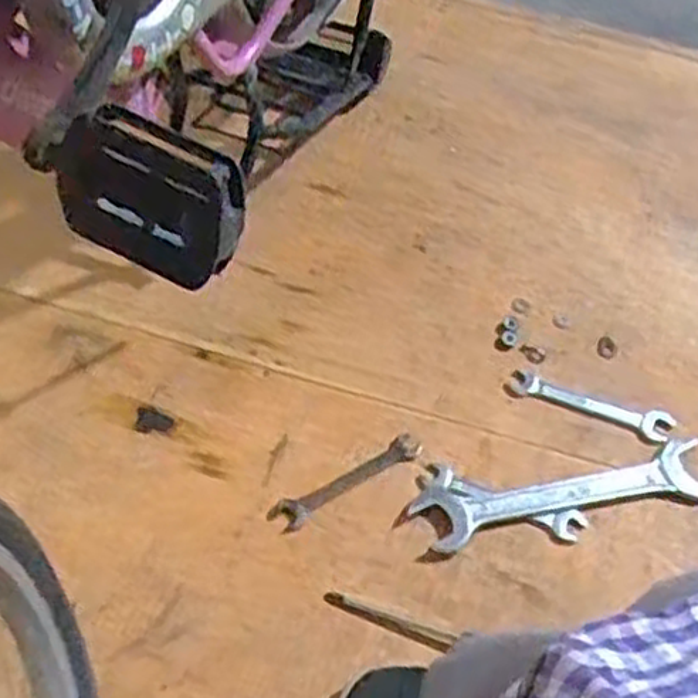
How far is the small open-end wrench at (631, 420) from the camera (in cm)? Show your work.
Edge pixels: (509, 377), (669, 431)
True size parallel to the image plane ≈ 16.1 cm
Size in pixels = √((669 − 509)² + (431 − 377)²) = 169 px
Focal length ≈ 950 px
Distance from the camera = focal length × true size ÷ size in pixels = 950 × 16.1 ÷ 169 = 90.5 cm
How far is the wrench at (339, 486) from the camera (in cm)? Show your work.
Edge pixels: (268, 520), (410, 435)
True size parallel to the image plane ≈ 14.8 cm
Size in pixels = √((410 − 268)² + (520 − 435)²) = 165 px
Distance from the camera = focal length × true size ÷ size in pixels = 950 × 14.8 ÷ 165 = 85.2 cm
